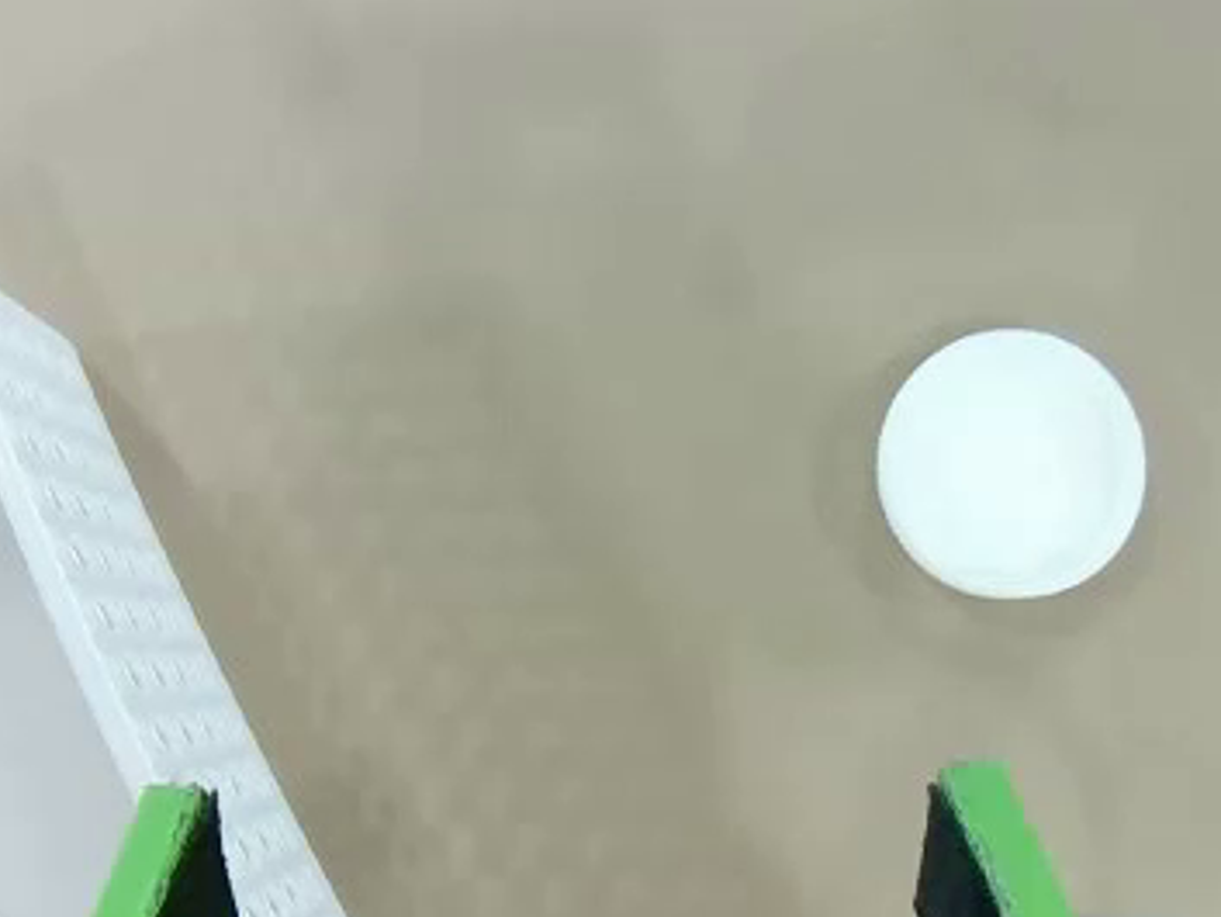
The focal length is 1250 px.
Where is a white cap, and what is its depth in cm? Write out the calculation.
Position in the image: (1008, 461)
Opposite edges: (1010, 330), (1010, 596)
Size in pixels = 596 - 330 = 266 px
Actual size ~ 5.3 cm
Distance from the camera = focal length * actual size / size in pixels = 1250 * 5.3 / 266 = 24.9 cm
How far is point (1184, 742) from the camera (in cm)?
23.5
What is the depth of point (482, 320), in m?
0.261
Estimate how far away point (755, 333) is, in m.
0.255
